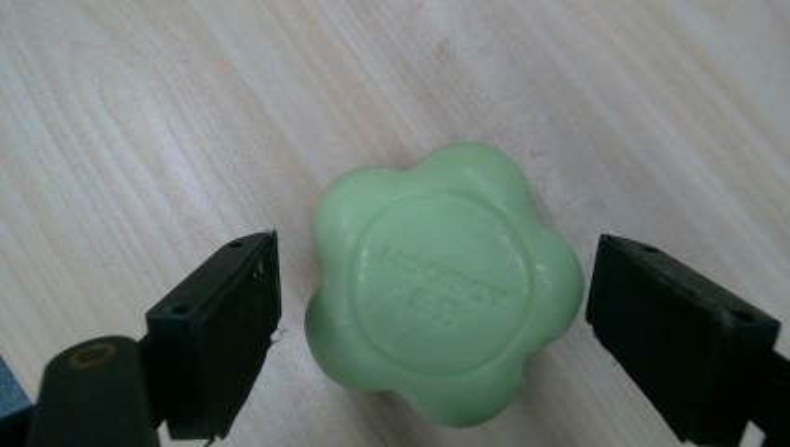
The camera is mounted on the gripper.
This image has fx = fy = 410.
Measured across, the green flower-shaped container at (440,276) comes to 5.7 centimetres.
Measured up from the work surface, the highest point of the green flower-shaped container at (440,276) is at 3.6 centimetres.
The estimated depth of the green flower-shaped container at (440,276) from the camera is 8.5 centimetres.
